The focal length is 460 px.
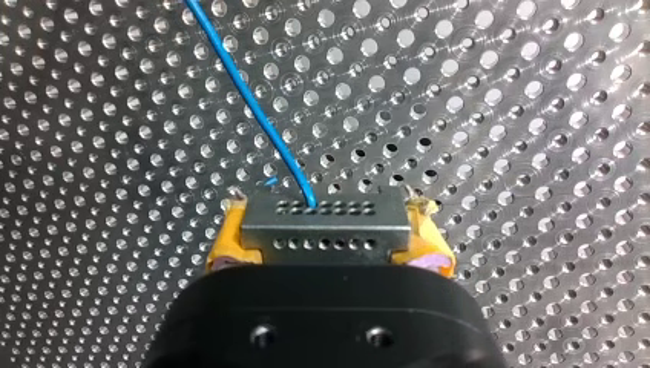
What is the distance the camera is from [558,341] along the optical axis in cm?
29.8

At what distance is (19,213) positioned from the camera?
1.229 feet

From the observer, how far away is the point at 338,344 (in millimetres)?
73

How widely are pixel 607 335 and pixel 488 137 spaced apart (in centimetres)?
14.9

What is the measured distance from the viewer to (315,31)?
0.26 m

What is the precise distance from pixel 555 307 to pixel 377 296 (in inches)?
9.94

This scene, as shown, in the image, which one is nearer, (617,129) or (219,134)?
(617,129)

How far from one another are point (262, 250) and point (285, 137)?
17.7cm

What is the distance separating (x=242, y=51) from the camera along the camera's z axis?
273mm

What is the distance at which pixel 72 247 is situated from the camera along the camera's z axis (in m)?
0.37

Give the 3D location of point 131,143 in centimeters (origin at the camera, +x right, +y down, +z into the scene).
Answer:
(-13.5, -3.7, 31.9)

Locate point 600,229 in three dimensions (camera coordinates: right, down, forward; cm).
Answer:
(15.5, 1.8, 26.4)

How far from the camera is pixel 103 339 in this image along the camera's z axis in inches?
16.02

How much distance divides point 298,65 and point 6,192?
10.57 inches

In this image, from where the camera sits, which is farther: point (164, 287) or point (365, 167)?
point (164, 287)

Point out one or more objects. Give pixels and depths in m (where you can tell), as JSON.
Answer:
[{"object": "blue cable", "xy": [247, 100]}, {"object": "grey connector", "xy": [327, 230], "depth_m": 0.115}]

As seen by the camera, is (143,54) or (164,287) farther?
(164,287)

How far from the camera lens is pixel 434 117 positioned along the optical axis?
0.850ft
